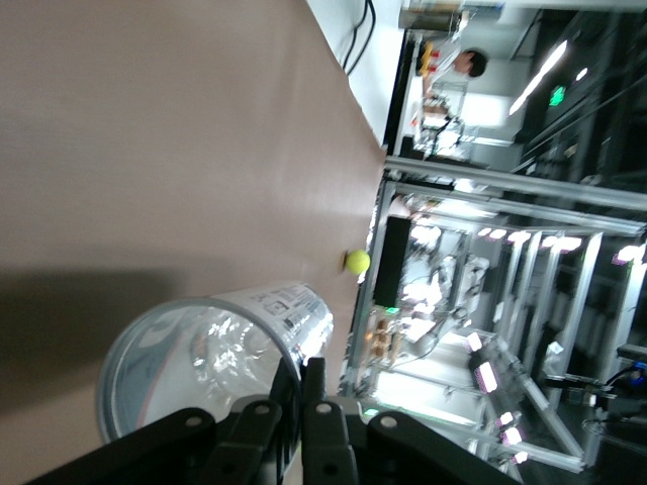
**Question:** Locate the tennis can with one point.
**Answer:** (218, 332)

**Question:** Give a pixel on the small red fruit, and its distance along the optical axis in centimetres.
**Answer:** no small red fruit in this image

